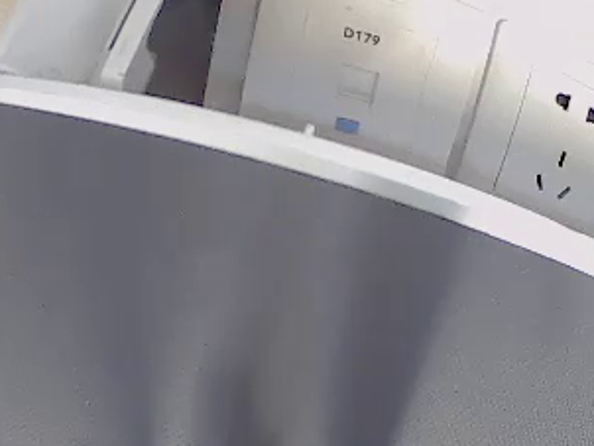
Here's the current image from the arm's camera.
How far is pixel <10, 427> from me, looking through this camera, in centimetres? 8.4cm.
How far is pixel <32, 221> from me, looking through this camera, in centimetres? 9.1cm.
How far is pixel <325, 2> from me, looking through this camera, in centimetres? 19.3cm.
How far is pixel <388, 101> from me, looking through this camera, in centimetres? 20.9cm.
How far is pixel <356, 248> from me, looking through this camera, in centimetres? 9.1cm.
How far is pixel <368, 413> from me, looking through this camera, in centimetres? 8.6cm.
